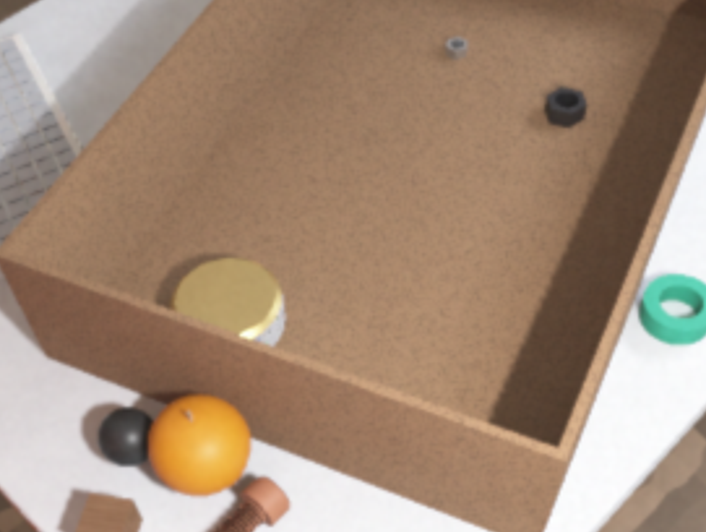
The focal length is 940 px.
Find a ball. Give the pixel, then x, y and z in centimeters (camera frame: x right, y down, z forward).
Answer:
(126, 436), at (-15.6, 11.7, 63.1)

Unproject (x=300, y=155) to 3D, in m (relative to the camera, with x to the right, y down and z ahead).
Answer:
(-0.048, -0.097, 0.863)

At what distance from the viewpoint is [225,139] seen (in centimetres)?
88.1

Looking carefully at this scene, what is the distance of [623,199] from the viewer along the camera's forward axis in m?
0.81

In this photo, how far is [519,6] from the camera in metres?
0.99

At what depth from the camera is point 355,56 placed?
0.95 metres

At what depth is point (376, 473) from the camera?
627 millimetres

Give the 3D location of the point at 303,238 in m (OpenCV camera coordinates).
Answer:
(-0.042, -0.021, 0.796)

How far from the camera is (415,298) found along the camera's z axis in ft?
2.46

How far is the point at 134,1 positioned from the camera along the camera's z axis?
1.03 meters

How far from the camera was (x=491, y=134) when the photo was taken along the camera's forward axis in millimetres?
871

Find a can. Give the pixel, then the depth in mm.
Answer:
(233, 298), 711 mm

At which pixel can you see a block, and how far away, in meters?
[110, 525], 0.595 meters
